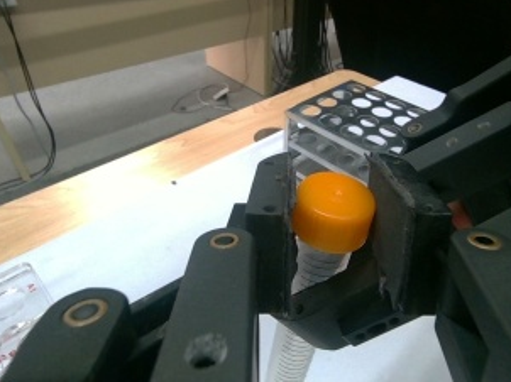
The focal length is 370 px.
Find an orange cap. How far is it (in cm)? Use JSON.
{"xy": [334, 210], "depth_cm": 9.0}
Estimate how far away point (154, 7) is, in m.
1.361
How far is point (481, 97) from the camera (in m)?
0.117
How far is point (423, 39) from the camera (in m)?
1.155
